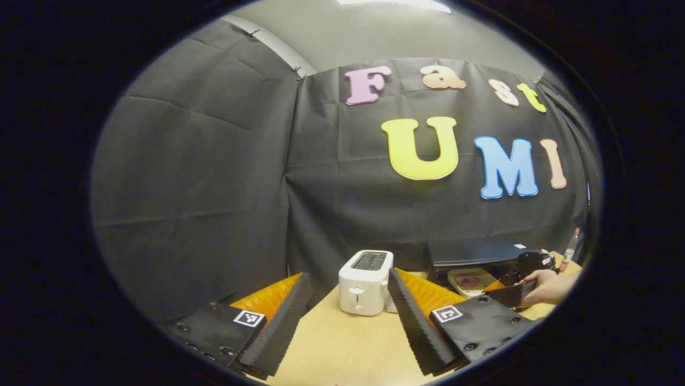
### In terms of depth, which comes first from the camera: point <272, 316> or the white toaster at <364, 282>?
Point <272, 316> is nearer.

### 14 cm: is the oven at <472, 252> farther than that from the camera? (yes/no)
Yes

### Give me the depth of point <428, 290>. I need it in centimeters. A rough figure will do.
The depth is 9 cm.

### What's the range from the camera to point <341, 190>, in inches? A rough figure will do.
That's 31 in.

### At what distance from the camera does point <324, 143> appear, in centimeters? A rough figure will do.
About 86 cm from the camera.

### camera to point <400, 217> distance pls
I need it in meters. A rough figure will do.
Roughly 0.70 m from the viewpoint.

